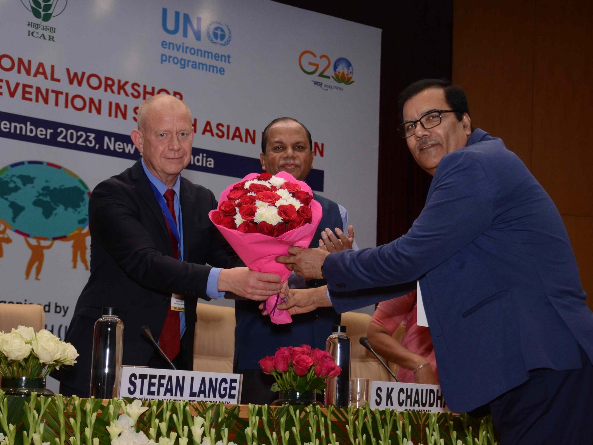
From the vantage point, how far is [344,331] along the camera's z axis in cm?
232

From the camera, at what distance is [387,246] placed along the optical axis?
1820 mm

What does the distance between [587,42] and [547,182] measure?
4.58 feet

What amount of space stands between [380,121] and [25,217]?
2948 millimetres

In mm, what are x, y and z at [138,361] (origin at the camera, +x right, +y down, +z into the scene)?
(-522, 459, 2293)

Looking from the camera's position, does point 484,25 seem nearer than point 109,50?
No

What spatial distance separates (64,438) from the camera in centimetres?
127

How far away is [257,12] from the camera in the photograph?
501 cm

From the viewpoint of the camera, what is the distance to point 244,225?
2.11 meters

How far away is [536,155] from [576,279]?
16.3 ft

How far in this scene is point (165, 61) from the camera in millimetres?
4595

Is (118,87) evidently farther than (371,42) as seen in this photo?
No

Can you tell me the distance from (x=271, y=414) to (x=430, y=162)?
36.9 inches

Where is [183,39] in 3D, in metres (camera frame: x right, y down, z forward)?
(-0.76, -1.23, 4.68)

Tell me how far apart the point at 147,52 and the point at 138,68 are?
0.13m

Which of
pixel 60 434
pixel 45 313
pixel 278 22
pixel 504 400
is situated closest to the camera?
pixel 60 434

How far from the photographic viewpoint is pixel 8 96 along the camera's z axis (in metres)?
4.02

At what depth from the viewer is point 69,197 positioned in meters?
4.16

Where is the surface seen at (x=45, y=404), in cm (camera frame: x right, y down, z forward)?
(-47, 34, 130)

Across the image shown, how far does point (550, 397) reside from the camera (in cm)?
146

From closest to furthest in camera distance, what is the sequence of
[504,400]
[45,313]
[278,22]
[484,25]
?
[504,400], [45,313], [278,22], [484,25]

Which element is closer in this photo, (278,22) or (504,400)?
(504,400)

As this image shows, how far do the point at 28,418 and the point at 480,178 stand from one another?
1.09 m
